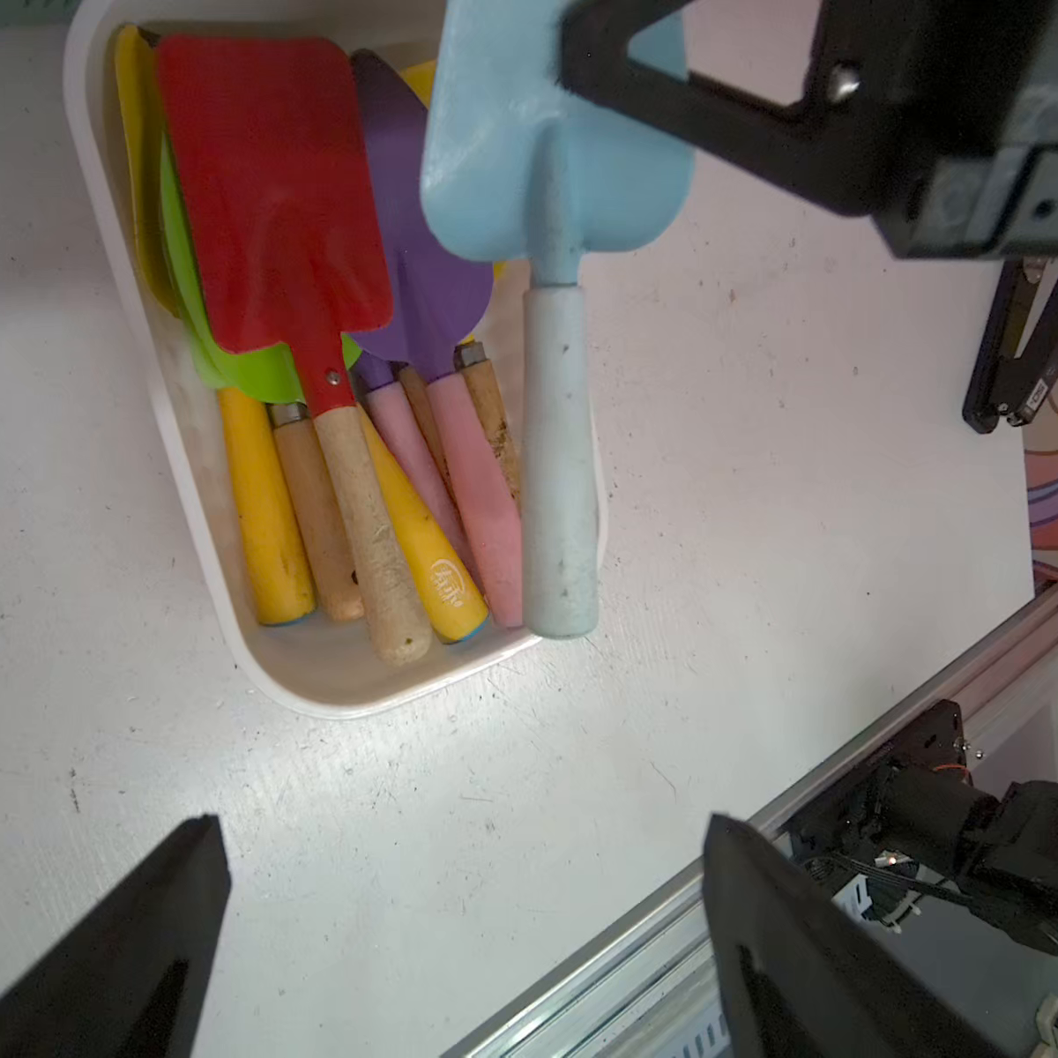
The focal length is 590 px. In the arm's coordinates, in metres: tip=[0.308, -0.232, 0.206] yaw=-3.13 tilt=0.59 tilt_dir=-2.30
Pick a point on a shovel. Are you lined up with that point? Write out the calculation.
Shovel: at (559, 459)
Where the gripper would land: (296, 634)
Offset right in the picture ≈ 0.060 m
Offset up in the picture ≈ 0.063 m
Picture right, in the arm's axes = (cos(yaw), sin(yaw)) = (cos(-3.13), sin(-3.13)) = (-1.000, -0.012)
Picture up, in the arm's axes = (-sin(yaw), cos(yaw)) = (0.012, -1.000)
Move = offset right * picture right + offset up * picture up = 0.060 * (-1.000, -0.012) + 0.063 * (0.012, -1.000) = (-0.059, -0.064) m
Goal = tip + move = (0.308, -0.232) + (-0.059, -0.064) = (0.249, -0.296) m
Length of the move = sqrt((-0.059)^2 + (-0.064)^2) = 0.087 m
Lined up (within 0.02 m)? 0.087 >= 0.02, so no
